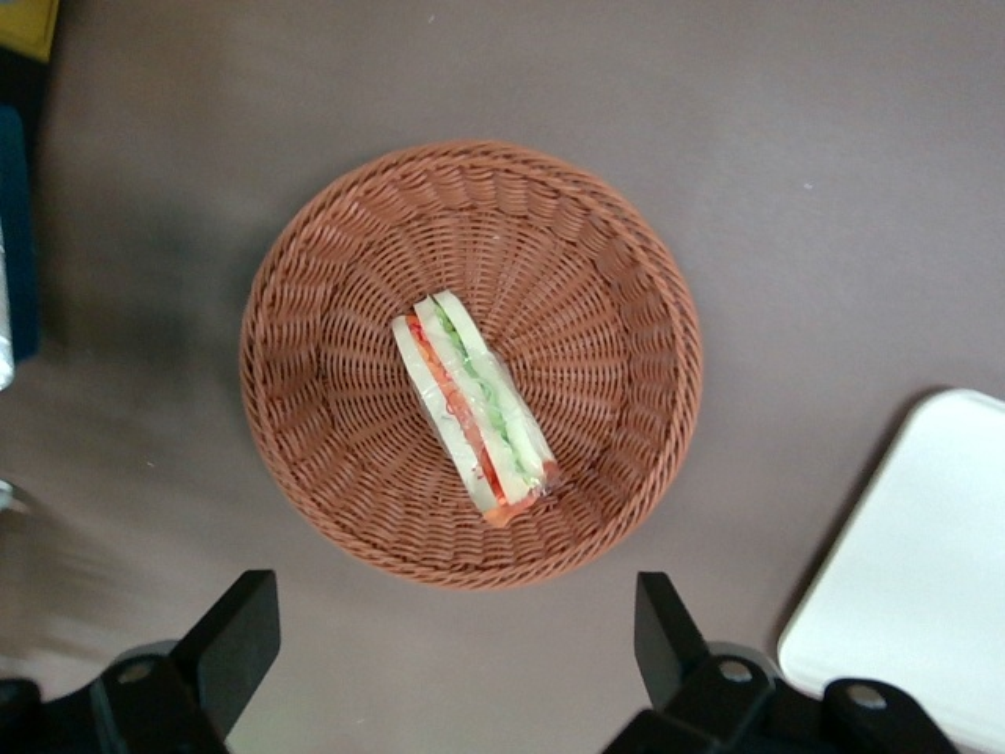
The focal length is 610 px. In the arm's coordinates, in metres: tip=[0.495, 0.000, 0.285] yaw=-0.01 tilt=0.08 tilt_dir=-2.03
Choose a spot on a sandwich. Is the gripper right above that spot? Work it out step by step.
Sandwich: pixel (471, 402)
Where the gripper would land: (495, 397)
Gap right in the picture ≈ -0.013 m
Gap up in the picture ≈ -0.003 m
Picture right, in the arm's axes = (cos(yaw), sin(yaw)) = (cos(-0.01), sin(-0.01)) = (1.000, -0.010)
Picture up, in the arm's axes = (-sin(yaw), cos(yaw)) = (0.010, 1.000)
Move = gap right * picture right + gap up * picture up = -0.013 * (1.000, -0.010) + (-0.003) * (0.010, 1.000) = (-0.013, -0.003) m
Goal = tip + move = (0.495, 0.000) + (-0.013, -0.003) = (0.482, -0.003) m
Distance to move = sqrt((-0.013)^2 + (-0.003)^2) = 0.013 m
Lined up (within 0.02 m)? 0.013 < 0.02, so yes
